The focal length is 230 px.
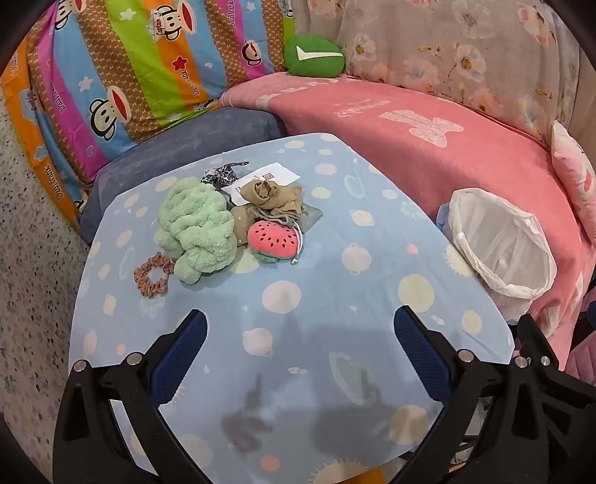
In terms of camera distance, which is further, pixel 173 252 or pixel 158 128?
pixel 158 128

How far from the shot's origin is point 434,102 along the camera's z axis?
2.345 feet

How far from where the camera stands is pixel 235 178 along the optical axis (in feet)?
1.221

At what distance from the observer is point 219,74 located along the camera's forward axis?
82.6cm

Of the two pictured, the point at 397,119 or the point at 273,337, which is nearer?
the point at 273,337

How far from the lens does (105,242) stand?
37.2 cm

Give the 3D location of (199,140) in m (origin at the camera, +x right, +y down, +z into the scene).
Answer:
(-0.339, -0.345, 0.678)

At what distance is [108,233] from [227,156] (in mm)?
349

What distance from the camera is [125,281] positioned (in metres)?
0.301

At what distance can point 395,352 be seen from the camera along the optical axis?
0.215m

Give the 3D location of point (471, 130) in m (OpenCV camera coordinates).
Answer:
(0.561, -0.361, 0.523)

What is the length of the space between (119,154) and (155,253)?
2.533 feet

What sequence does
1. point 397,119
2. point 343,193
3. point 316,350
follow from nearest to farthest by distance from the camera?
point 316,350 → point 343,193 → point 397,119

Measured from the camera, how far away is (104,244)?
1.203 ft

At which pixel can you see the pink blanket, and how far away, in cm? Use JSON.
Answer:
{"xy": [428, 149], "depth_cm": 43.9}

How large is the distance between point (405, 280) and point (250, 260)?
0.211 meters

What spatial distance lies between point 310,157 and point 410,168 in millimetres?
245

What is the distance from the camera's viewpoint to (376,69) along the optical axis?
929 mm
